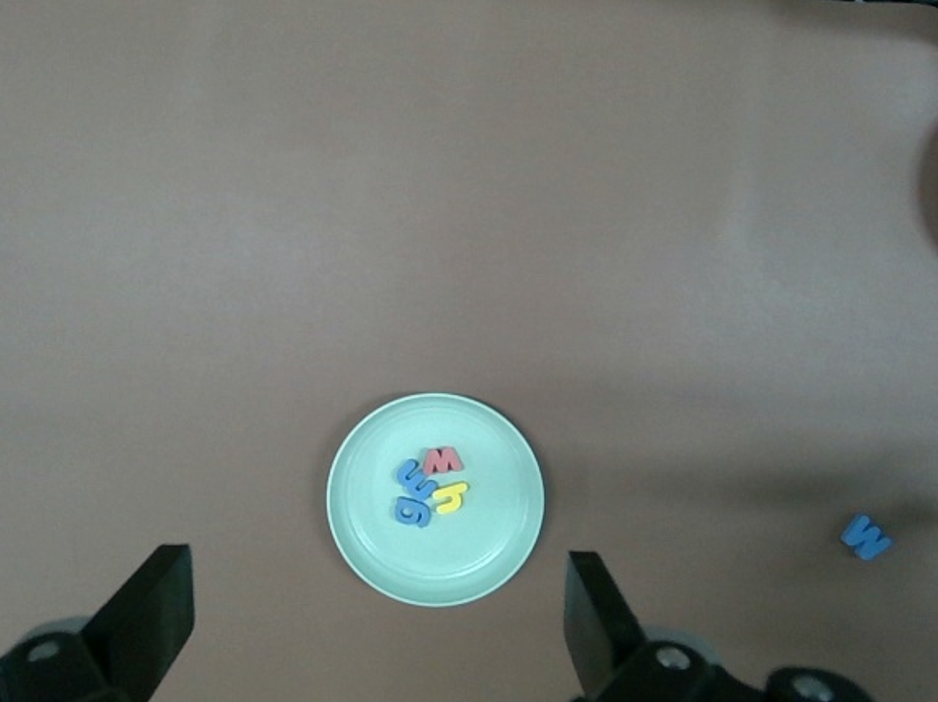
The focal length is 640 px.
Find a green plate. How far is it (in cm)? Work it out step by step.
Location: (453, 560)
Edge pixels: (327, 500), (543, 500)
Size in the image = 543 - 327 = 216 px
Real size: about 19.9 cm
Depth = focal length * real size / size in the image = 640 * 19.9 / 216 = 59.0 cm
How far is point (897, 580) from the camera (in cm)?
60.6
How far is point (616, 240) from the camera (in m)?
0.596
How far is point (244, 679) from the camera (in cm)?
61.8
